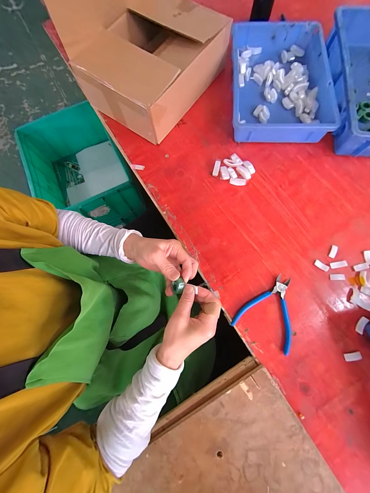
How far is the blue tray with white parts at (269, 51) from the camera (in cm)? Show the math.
Edge pixels: (285, 21), (285, 143)
True size across the view ≈ 33.1 cm
Apparent size = 143 - 21 = 122 px
Focal length ≈ 190 px
Depth = focal length * true size / apparent size = 190 * 33.1 / 122 = 51.5 cm
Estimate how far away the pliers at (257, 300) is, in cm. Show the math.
Edge pixels: (286, 280), (286, 355)
True size across the view ≈ 15.7 cm
Apparent size = 355 - 280 = 75 px
Depth = focal length * true size / apparent size = 190 * 15.7 / 75 = 39.8 cm
